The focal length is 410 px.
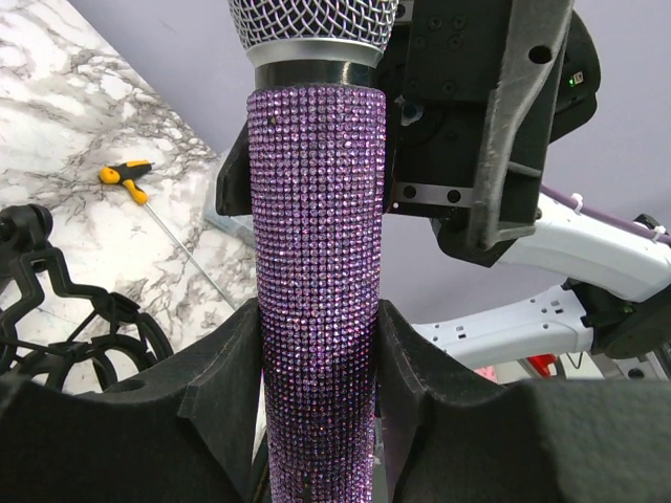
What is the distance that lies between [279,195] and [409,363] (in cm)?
5.9

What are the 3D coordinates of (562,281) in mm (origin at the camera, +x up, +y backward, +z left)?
(-45, -736, -403)

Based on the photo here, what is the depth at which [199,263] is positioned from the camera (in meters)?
0.524

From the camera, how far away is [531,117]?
156mm

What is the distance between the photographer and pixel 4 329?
165 millimetres

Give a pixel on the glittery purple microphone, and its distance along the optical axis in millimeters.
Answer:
(315,262), 118 millimeters

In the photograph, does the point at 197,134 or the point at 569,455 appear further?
the point at 197,134

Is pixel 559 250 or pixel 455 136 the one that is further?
pixel 559 250

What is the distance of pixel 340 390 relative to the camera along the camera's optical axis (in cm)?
13.0

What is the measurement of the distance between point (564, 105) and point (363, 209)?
18.3 cm

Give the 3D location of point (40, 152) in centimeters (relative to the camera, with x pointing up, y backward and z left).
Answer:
(11.2, -43.5, 32.0)

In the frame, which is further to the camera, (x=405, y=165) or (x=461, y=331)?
(x=461, y=331)

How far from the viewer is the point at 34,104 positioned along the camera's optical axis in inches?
18.18

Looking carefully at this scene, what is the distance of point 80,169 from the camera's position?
1.515 ft

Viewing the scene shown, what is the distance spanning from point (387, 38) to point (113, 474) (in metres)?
0.122

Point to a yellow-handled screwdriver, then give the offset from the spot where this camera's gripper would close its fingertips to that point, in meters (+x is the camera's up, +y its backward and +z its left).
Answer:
(126, 176), offset (0.115, -0.341, 0.249)

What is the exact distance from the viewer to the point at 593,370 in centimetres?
57.6

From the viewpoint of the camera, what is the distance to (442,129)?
0.603ft

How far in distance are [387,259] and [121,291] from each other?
479 millimetres
